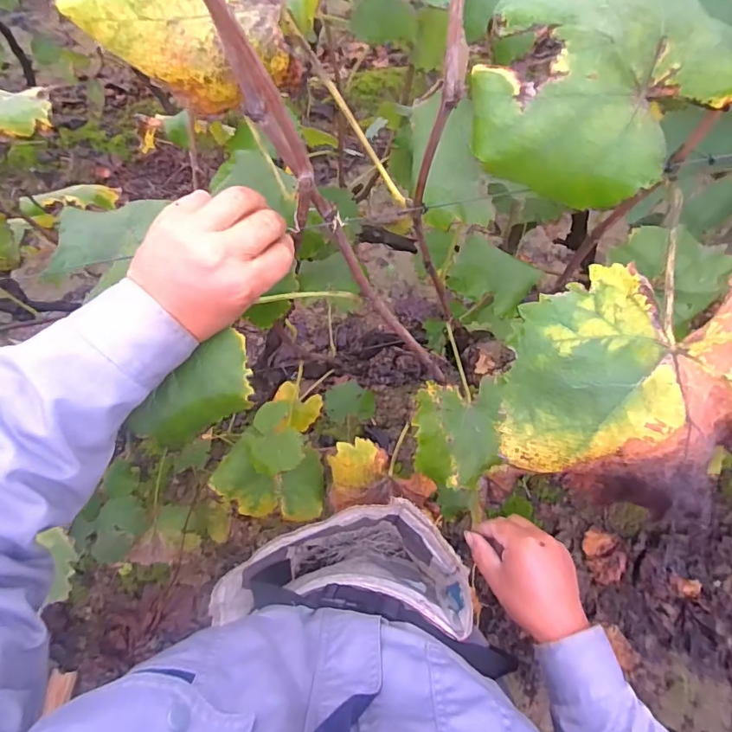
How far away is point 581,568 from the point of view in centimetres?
128.4

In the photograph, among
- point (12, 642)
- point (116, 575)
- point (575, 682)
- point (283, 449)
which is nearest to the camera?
point (12, 642)

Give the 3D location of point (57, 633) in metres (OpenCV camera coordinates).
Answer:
(-0.792, 0.688, 1.243)

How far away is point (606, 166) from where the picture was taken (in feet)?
1.182

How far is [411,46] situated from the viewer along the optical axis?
2.328 feet

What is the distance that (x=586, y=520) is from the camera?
1341mm

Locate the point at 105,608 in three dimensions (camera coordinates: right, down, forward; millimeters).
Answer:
(-679, 633, 1263)

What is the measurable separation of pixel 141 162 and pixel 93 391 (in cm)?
240.5

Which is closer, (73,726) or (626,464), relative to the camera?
(73,726)

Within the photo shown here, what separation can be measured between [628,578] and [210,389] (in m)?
1.291

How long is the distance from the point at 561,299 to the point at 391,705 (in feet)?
0.994

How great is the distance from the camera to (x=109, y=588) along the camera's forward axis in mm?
1278

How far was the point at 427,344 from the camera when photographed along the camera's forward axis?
0.805 meters

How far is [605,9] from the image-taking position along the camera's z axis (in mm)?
346

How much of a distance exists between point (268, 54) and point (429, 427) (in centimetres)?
42.6

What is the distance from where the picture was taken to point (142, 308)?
34.3 cm

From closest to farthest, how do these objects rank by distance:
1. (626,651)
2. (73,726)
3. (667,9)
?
1. (73,726)
2. (667,9)
3. (626,651)

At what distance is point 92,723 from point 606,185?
46.9 centimetres

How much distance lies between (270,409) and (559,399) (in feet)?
1.435

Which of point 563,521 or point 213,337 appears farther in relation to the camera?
point 563,521

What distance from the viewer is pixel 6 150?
2.242 m

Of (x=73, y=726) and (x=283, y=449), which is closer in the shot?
(x=73, y=726)

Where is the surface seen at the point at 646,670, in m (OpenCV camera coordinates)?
(0.651, 0.705, 1.122)
